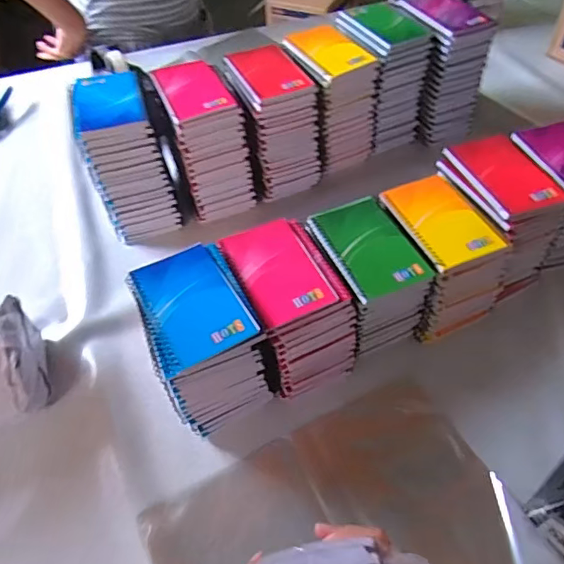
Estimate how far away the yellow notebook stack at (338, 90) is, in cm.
79.0
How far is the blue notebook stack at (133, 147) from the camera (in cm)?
69.0
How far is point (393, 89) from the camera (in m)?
0.74
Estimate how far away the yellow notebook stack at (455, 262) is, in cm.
59.7
